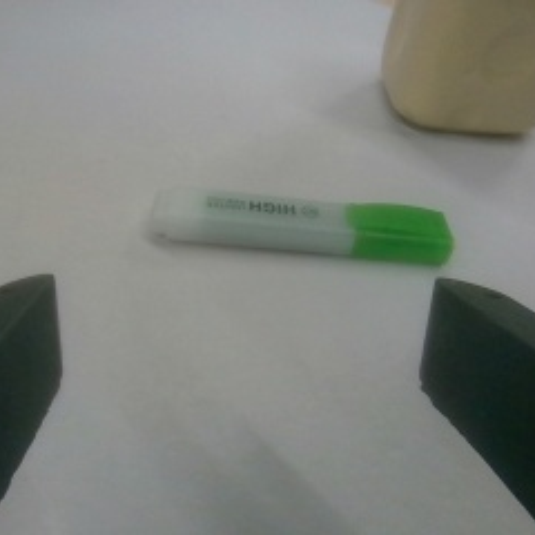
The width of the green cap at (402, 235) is 23 mm.
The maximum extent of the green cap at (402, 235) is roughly 39 mm.
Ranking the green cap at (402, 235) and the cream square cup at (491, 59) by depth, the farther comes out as the cream square cup.
